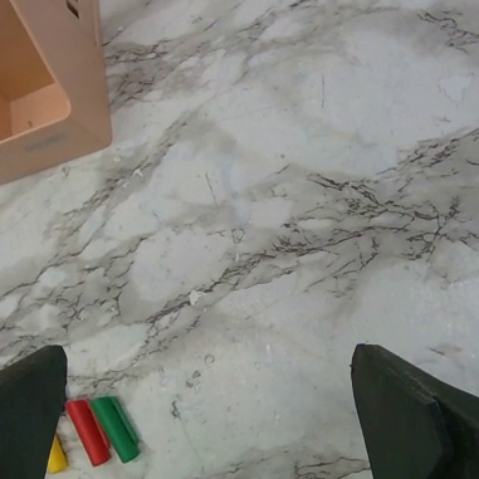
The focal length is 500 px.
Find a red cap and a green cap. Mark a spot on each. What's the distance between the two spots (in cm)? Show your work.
Red cap: pixel (96, 443), depth ≈ 29.0 cm
Green cap: pixel (107, 407), depth ≈ 29.0 cm
Gap across the image ≈ 2.2 cm
Depth gap = 29.0 − 29.0 = 0.0 cm
Distance = √(gap across the image² + depth gap²) = √(2.2² + 0.0²) = 2.2 cm
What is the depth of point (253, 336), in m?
0.273
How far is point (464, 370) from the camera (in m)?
0.233
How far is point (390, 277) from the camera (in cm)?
25.1
